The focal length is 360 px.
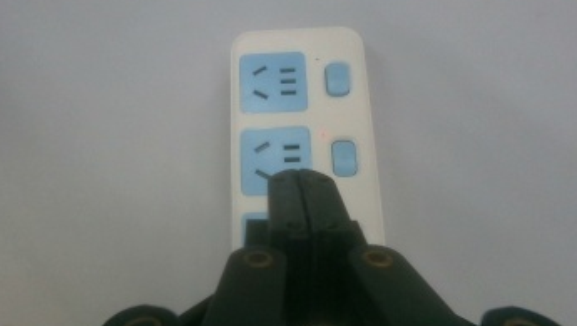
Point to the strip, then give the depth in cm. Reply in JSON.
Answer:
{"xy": [305, 101], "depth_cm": 18.8}

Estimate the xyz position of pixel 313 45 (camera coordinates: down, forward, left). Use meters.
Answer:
(-0.062, 0.197, -0.013)

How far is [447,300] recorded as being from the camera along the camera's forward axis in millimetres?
192

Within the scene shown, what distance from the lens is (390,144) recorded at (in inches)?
8.43

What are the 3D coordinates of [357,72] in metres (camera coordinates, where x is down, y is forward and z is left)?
(-0.047, 0.194, -0.035)

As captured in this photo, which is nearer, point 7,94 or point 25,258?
point 25,258

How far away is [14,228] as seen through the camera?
19.4 centimetres

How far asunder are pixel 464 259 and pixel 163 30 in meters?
0.223

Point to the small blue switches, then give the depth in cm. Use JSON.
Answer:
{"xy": [343, 157], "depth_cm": 18.0}

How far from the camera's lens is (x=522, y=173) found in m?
0.212

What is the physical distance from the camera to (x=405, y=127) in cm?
21.7

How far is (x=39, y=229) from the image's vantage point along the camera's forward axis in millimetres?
194

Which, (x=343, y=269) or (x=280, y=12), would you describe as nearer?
(x=343, y=269)

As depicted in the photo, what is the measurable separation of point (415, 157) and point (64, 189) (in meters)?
0.203

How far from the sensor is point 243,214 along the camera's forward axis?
0.171 m

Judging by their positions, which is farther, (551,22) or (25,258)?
(551,22)

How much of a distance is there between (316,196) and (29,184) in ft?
0.616

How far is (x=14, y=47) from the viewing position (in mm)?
224

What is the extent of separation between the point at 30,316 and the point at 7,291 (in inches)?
0.78
